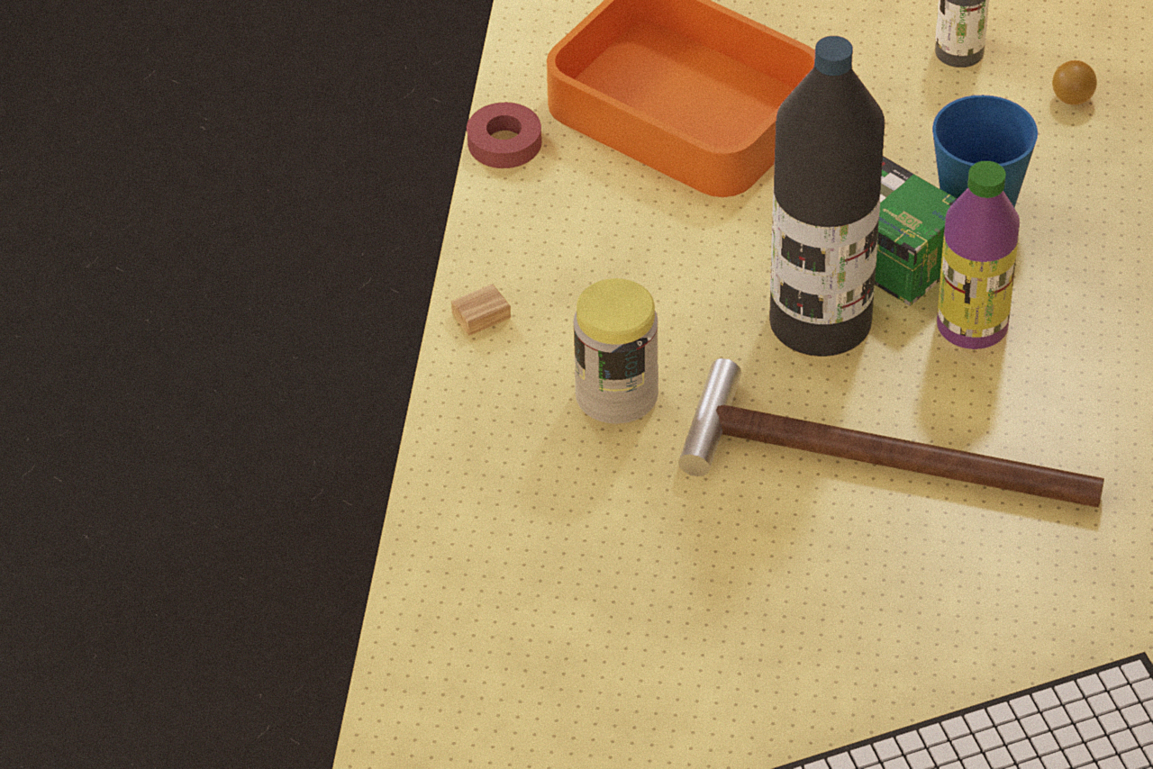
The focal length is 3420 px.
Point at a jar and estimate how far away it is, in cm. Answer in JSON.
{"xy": [616, 351], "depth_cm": 278.3}
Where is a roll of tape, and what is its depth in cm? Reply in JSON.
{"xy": [500, 122], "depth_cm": 308.9}
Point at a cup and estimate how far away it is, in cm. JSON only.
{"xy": [983, 139], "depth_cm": 301.0}
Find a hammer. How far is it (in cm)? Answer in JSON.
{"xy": [864, 447], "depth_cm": 280.3}
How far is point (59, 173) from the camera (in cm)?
423.5
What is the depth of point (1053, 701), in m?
2.632
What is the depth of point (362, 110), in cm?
430.2
